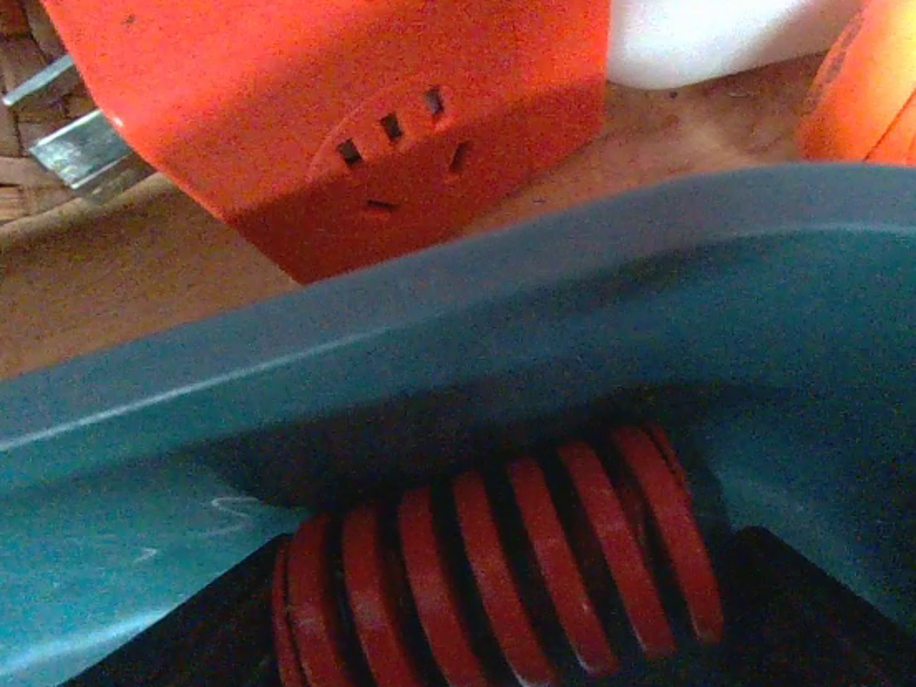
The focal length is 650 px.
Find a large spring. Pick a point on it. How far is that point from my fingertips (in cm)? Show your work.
Where the fingertips would meet: pixel (525, 562), depth: about 9.6 cm
Large spring: pixel (433, 601), depth: about 7.6 cm
Forward = object depth - fingertip depth = 7.6 - 9.6 = -2.0 cm
Right of the fingertips: about -1.1 cm
Down from the fingertips: about -0.2 cm
Total distance = sqrt(forward^2 + right^2 + down^2) = sqrt((-2.0)^2 + (-1.1)^2 + (-0.2)^2) = 2.3 cm
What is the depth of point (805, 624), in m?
0.070
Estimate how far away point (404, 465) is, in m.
0.080
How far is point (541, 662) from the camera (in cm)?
7.6
